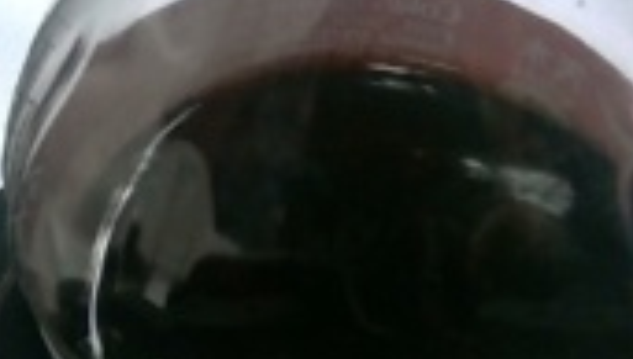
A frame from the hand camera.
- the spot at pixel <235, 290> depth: 6.0 cm.
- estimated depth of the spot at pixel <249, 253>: 6.0 cm.
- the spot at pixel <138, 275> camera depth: 6.2 cm.
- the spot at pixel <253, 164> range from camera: 6.0 cm.
